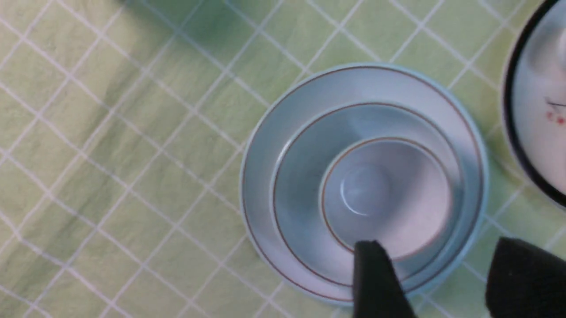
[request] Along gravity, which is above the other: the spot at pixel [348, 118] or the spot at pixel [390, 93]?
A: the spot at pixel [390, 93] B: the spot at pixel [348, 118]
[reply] B: the spot at pixel [348, 118]
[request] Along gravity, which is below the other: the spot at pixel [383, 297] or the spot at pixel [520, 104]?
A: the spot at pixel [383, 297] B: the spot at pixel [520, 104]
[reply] B: the spot at pixel [520, 104]
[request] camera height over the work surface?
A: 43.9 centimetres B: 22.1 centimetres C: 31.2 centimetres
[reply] C: 31.2 centimetres
